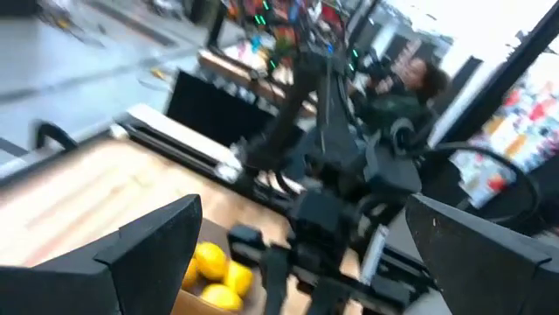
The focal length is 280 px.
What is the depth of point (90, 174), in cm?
59.4
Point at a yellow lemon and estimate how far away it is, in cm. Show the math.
Pixel: (238, 280)
Endpoints: (226, 273), (250, 285)
Span in the image = √((250 - 226)² + (285 - 273)²) = 27 px
Real span ≈ 4.7 cm
Depth = focal length · real span / span in the image = 280 · 4.7 / 27 = 48.7 cm
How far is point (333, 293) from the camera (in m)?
0.257
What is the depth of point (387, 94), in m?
2.089
